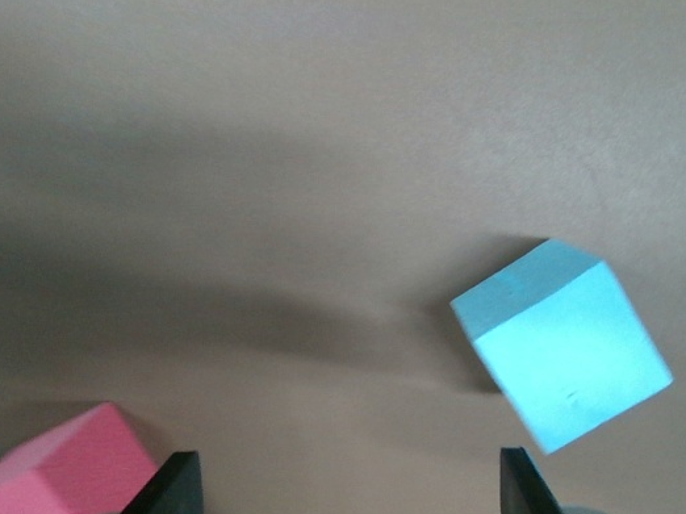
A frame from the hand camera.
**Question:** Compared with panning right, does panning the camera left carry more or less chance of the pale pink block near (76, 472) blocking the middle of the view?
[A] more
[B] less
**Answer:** [A]

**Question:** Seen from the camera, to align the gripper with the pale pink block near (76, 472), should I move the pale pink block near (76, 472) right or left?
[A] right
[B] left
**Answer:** [A]

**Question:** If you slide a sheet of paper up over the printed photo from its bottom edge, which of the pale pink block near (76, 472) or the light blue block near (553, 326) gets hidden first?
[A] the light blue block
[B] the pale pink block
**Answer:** [B]

